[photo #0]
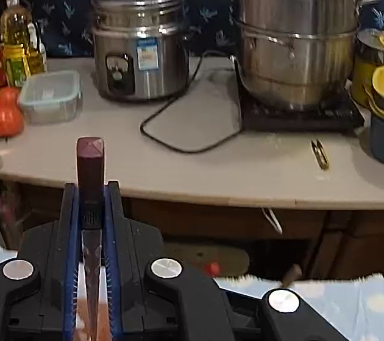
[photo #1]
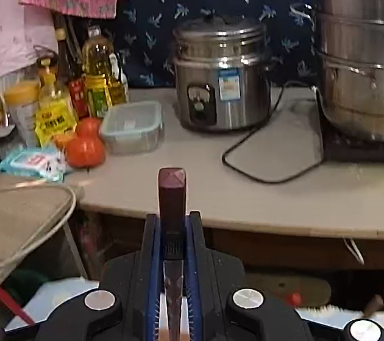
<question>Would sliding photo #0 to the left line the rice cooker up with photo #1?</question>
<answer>no</answer>
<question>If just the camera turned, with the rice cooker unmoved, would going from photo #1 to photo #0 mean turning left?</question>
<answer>no</answer>
